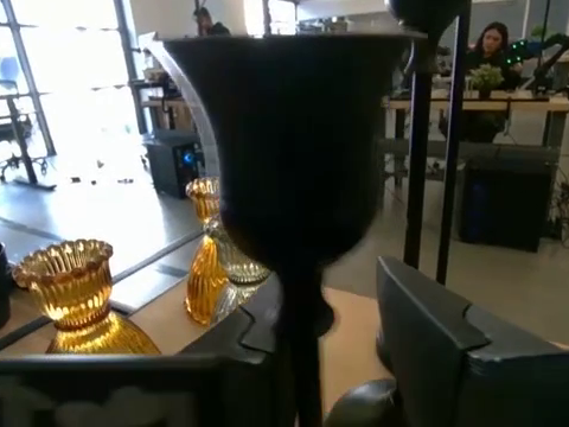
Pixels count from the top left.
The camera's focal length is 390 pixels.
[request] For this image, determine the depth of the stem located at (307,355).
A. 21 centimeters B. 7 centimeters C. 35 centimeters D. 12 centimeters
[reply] B
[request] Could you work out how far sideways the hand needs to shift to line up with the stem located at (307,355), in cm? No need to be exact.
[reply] Left: 1 centimeter
